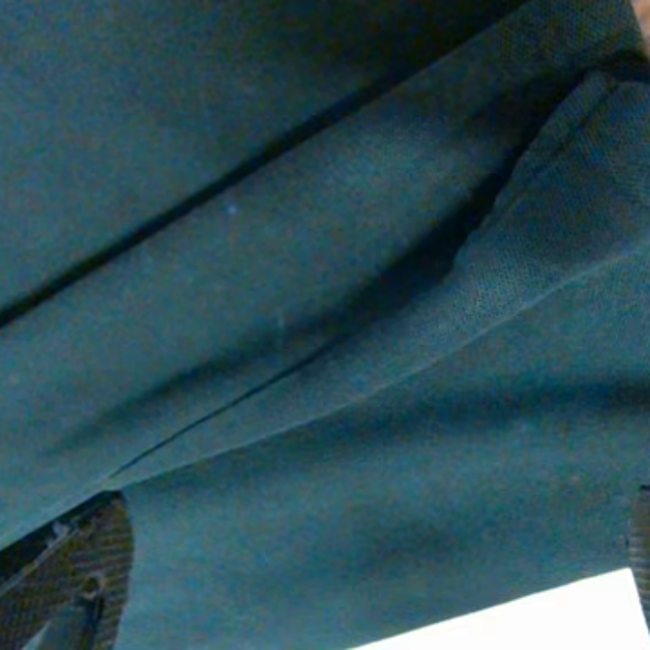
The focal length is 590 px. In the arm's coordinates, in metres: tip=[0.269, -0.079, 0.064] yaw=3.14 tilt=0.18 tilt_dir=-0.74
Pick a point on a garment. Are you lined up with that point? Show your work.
Garment: pixel (298, 268)
Where the gripper would land: (412, 369)
Error right in the image ≈ -0.033 m
Error up in the image ≈ 0.027 m
Image right, in the arm's axes = (cos(yaw), sin(yaw)) = (cos(3.14), sin(3.14)) = (-1.000, 0.002)
Image up, in the arm's axes = (-sin(yaw), cos(yaw)) = (-0.002, -1.000)
Move = error right · image right + error up · image up = -0.033 · (-1.000, 0.002) + 0.027 · (-0.002, -1.000) = (0.033, -0.027) m
New position = tip + move = (0.269, -0.079) + (0.033, -0.027) = (0.302, -0.106) m
Length of the move = √(0.033² + (-0.027)²) = 0.043 m
Lined up (within 0.02 m)? 0.043 ≥ 0.02, so no
